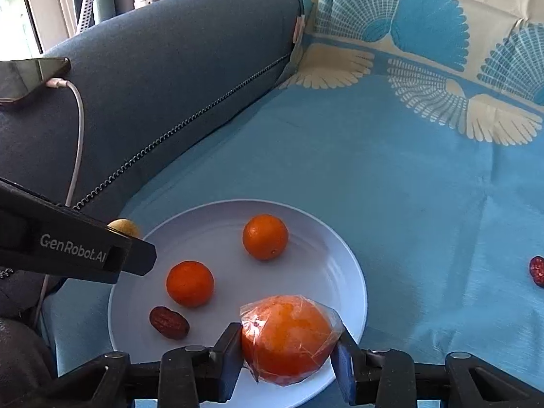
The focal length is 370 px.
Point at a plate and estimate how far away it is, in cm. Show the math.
Location: (316, 267)
Edge pixels: (112, 288), (359, 265)
Size in the image = √((359 - 112)² + (288 - 265)²) = 248 px
True size ≈ 20.0 cm
Distance from the camera = focal length · true size / size in the image = 370 · 20.0 / 248 = 29.8 cm
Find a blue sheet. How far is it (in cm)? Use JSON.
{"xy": [443, 217], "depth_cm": 35.5}
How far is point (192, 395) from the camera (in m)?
0.074
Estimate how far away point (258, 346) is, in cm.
12.5
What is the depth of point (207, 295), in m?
0.279
